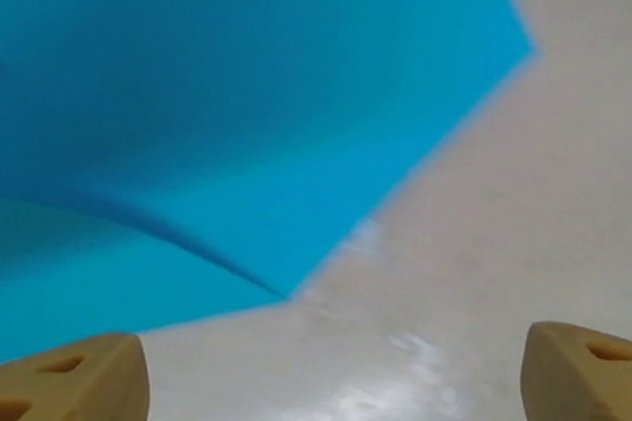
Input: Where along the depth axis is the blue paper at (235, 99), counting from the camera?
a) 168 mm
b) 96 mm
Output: a) 168 mm
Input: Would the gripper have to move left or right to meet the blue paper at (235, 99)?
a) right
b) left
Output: b) left
